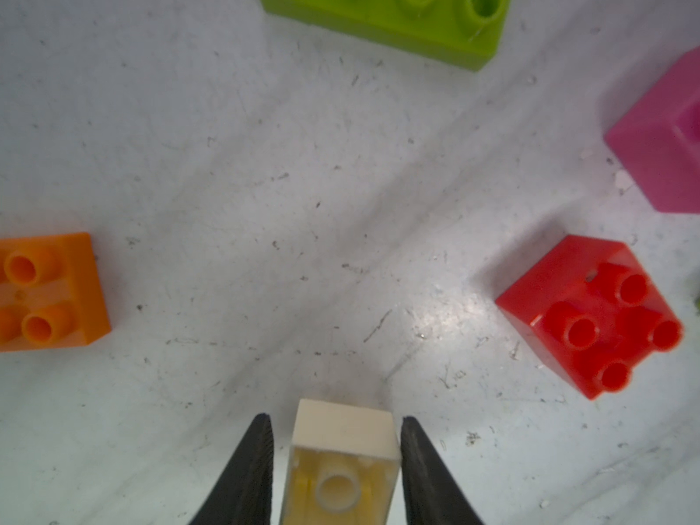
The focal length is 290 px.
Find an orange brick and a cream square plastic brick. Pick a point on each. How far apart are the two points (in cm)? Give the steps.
Orange brick: pixel (29, 285), depth: about 7.8 cm
Cream square plastic brick: pixel (344, 460), depth: about 8.1 cm
Difference across the image: about 9.5 cm
Depth difference = 8.1 - 7.8 = 0.3 cm
Straight-line distance = sqrt(difference across the image^2 + depth difference^2) = sqrt(9.5^2 + 0.3^2) = 9.5 cm
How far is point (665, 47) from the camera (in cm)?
8.3
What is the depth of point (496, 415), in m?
0.105
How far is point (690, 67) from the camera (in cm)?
7.9
